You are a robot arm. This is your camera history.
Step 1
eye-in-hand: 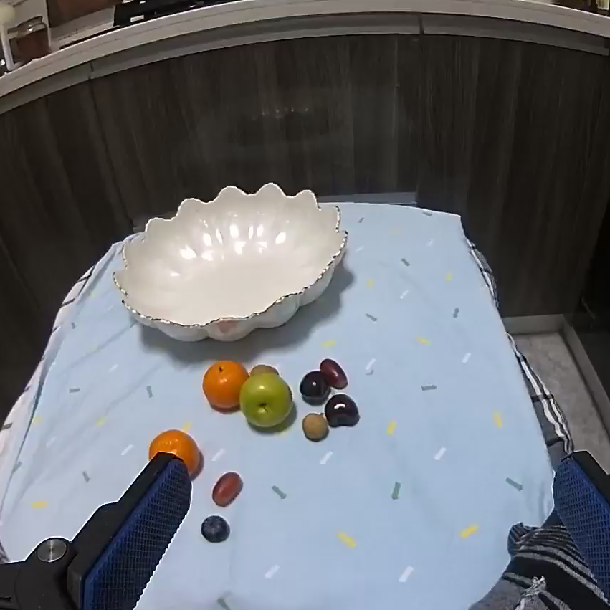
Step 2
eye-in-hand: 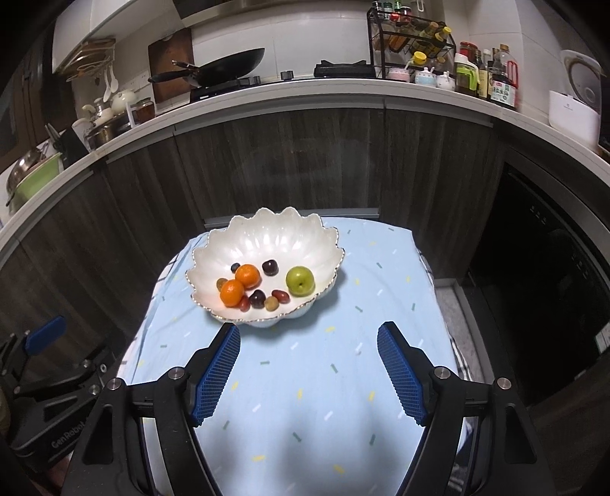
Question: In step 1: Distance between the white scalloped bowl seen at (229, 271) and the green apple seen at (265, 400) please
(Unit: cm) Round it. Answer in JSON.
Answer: {"result_cm": 25}

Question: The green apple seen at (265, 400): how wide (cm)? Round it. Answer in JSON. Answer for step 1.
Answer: {"result_cm": 5}

